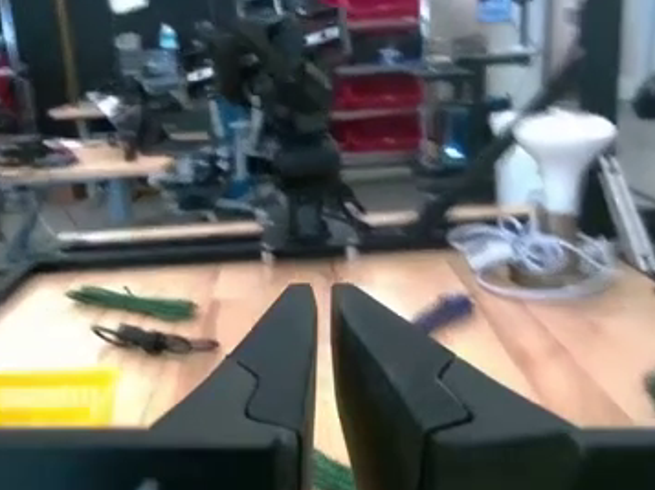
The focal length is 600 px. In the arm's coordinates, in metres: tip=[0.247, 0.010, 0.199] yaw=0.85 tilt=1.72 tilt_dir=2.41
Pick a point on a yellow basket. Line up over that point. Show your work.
Yellow basket: at (59, 399)
Going straight down, the gripper lands: below the image
Offset right in the image ~ -0.171 m
Offset up in the image ~ 0.286 m
Image right, in the arm's axes = (cos(yaw), sin(yaw)) = (cos(0.85), sin(0.85)) = (0.660, 0.751)
Image up, in the arm's axes = (-sin(yaw), cos(yaw)) = (-0.751, 0.660)
Move = offset right * image right + offset up * image up = -0.171 * (0.660, 0.751) + 0.286 * (-0.751, 0.660) = (-0.328, 0.060) m
New position = tip + move = (0.247, 0.010) + (-0.328, 0.060) = (-0.081, 0.070) m
Distance to move = sqrt((-0.328)**2 + 0.060**2) = 0.333 m
Lined up before moving (within 0.02 m)? 0.333 >= 0.02, so no
